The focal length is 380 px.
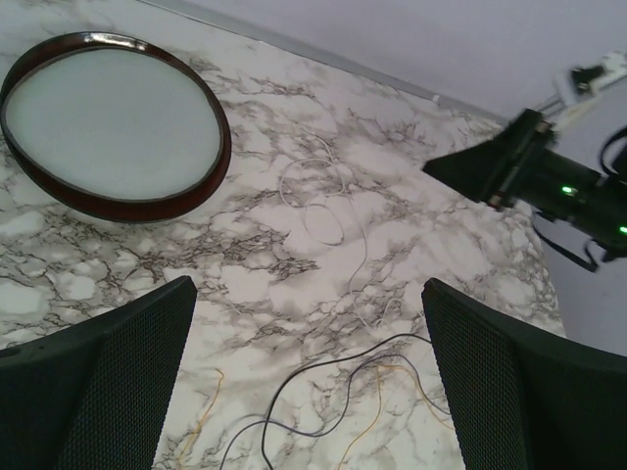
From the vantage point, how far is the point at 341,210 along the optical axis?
0.523 metres

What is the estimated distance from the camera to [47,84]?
0.340 metres

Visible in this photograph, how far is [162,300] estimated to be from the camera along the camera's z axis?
0.119m

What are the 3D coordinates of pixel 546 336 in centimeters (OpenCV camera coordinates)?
(5.4, 2.3, 8.9)

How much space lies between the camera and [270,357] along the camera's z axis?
0.410 m

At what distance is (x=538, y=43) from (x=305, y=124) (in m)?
0.471

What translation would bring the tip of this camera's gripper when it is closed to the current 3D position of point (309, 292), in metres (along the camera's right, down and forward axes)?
(0.001, 0.049, 0.309)

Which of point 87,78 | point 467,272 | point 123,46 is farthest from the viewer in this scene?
point 467,272

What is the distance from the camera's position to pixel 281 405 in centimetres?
40.1

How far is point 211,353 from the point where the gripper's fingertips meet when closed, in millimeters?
267

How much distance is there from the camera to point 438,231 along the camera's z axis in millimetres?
621

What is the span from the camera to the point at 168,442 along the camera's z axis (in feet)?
1.107

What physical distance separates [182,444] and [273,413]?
9.3 centimetres

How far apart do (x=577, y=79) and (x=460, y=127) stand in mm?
394

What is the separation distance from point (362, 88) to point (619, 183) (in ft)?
1.279

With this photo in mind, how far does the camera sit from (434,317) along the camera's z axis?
13.6cm

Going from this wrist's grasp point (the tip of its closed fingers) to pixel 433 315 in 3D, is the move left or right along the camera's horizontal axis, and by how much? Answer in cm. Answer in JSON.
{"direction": "right", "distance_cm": 4.9}

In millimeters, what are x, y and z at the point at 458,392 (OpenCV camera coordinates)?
(44, 47, 114)

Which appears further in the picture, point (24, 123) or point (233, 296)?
point (233, 296)

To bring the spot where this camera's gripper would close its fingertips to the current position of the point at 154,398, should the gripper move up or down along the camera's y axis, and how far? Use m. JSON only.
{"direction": "down", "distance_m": 0.030}

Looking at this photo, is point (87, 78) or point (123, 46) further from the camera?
point (123, 46)

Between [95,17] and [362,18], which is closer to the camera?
[95,17]

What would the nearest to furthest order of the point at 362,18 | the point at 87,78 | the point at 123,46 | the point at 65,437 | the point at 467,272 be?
1. the point at 65,437
2. the point at 87,78
3. the point at 123,46
4. the point at 362,18
5. the point at 467,272

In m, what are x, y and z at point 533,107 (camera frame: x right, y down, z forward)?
(0.502, -0.294, 0.866)

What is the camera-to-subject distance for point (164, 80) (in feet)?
1.331

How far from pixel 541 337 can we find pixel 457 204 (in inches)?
24.45

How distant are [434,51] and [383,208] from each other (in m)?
0.311
